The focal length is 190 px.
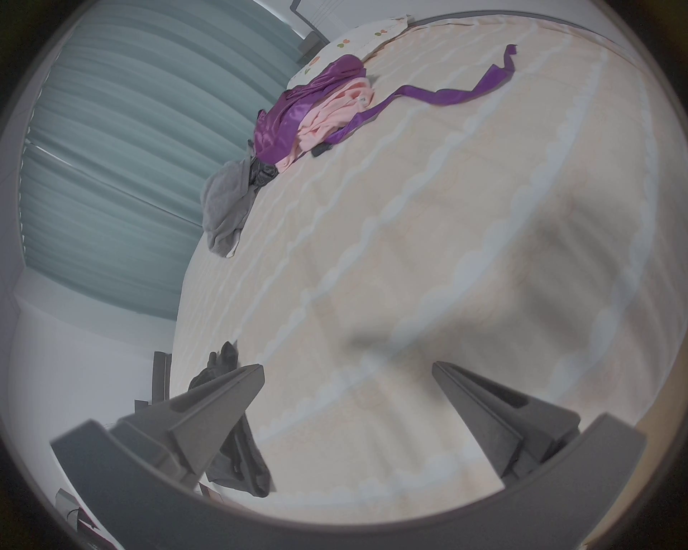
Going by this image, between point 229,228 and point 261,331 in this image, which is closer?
point 261,331

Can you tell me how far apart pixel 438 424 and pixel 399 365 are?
40 mm

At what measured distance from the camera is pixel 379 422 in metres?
0.10

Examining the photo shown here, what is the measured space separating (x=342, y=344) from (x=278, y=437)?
12.7cm

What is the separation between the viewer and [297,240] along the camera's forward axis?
217mm

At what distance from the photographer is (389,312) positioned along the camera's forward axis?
11.8 centimetres

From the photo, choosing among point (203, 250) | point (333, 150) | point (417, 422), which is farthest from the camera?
point (203, 250)

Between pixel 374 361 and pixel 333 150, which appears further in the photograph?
pixel 333 150

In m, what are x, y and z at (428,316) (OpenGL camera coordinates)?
(0.049, -0.024, -0.101)

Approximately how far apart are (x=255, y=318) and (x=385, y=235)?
197 millimetres

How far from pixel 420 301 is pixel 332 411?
0.332 ft

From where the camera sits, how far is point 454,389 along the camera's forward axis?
66 mm

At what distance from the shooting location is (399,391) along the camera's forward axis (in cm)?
9.6

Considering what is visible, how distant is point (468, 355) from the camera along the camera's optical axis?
8.1 centimetres

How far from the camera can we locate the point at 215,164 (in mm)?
1128

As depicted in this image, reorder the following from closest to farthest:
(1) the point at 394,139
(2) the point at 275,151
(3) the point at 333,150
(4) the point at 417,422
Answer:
(4) the point at 417,422 < (1) the point at 394,139 < (3) the point at 333,150 < (2) the point at 275,151

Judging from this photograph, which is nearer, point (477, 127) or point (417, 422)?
point (417, 422)

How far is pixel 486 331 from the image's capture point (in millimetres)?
78

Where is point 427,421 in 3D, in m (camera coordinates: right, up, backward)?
(0.046, -0.080, -0.080)

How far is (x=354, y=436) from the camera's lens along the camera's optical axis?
10.1 centimetres

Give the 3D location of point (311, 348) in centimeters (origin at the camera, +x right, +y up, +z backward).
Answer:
(-2.7, -6.3, -15.2)

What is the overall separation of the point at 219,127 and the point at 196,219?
0.80m

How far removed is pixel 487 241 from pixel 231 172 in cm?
50.5
